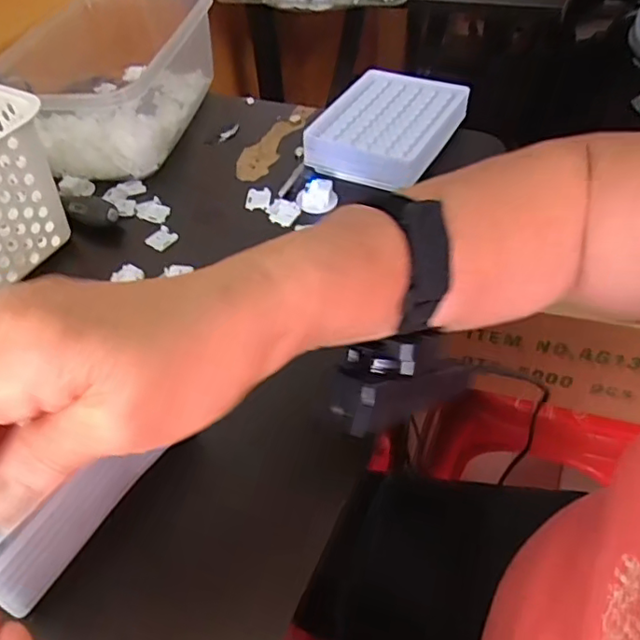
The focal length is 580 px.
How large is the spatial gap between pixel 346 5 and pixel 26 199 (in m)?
0.512

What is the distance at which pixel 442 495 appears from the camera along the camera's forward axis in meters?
0.528

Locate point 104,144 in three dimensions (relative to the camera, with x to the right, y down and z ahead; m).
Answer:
(-0.193, -0.157, 0.503)

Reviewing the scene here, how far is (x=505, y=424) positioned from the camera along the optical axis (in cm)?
73.7

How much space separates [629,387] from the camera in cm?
65.4

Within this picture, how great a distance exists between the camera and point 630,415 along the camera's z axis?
0.679m

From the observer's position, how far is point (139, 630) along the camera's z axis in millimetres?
327

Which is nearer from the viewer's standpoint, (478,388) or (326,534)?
(326,534)

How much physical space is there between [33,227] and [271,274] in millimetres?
291

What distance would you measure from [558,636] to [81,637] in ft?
0.806

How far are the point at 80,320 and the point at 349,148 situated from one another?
1.150 ft

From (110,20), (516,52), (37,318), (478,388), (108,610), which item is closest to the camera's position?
(37,318)

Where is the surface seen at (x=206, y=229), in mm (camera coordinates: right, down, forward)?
(-93, -74, 466)

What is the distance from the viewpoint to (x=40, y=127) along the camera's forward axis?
538 millimetres

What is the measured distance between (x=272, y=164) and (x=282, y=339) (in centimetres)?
34.9

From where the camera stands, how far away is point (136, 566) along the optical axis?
0.338 metres

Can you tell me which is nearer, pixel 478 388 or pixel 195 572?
pixel 195 572

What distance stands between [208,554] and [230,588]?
0.078 ft

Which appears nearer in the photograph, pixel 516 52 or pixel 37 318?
pixel 37 318

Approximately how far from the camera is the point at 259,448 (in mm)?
360

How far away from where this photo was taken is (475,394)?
0.735m

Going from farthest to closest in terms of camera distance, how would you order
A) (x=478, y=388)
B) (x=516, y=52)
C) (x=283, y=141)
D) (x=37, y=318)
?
1. (x=516, y=52)
2. (x=478, y=388)
3. (x=283, y=141)
4. (x=37, y=318)

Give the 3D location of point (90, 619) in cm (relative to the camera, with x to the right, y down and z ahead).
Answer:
(-13.0, 17.0, 32.0)
